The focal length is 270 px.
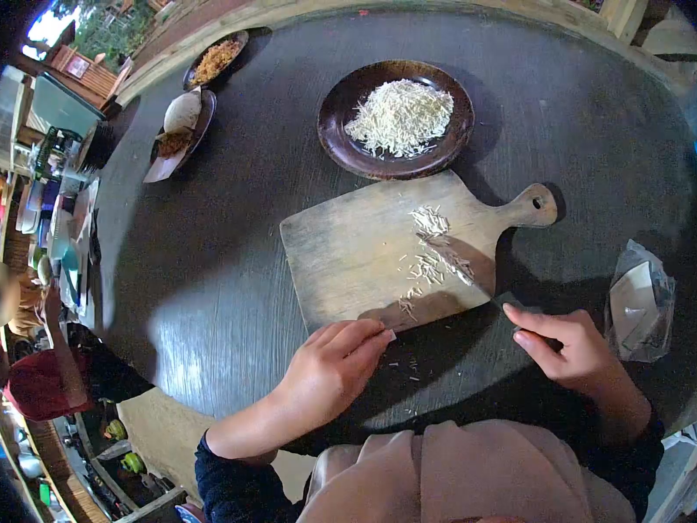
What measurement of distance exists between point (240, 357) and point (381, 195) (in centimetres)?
27.7

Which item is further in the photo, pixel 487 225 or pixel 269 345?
pixel 269 345

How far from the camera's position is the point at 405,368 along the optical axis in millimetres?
275

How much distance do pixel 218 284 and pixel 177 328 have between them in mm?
126

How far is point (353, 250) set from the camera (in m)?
0.287

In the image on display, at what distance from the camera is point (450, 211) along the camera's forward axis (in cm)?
26.6

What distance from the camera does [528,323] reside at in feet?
0.662

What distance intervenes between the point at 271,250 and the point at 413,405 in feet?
0.838

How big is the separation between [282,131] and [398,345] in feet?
1.064

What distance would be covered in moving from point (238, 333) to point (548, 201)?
42.2 centimetres

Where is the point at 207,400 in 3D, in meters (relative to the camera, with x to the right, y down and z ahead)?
(-0.226, 0.216, 0.338)

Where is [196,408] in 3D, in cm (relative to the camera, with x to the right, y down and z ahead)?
(-25.8, 24.0, 34.3)

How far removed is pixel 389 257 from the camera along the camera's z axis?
27.8 centimetres

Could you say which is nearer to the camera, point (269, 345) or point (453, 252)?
point (453, 252)

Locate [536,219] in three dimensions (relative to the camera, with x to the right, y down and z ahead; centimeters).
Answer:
(20.8, -4.9, 24.1)

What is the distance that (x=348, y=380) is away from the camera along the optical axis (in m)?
0.216

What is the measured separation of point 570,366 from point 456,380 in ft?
0.428

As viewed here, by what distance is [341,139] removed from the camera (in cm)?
30.9

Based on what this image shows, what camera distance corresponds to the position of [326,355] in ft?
0.692

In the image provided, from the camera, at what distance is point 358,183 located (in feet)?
1.028
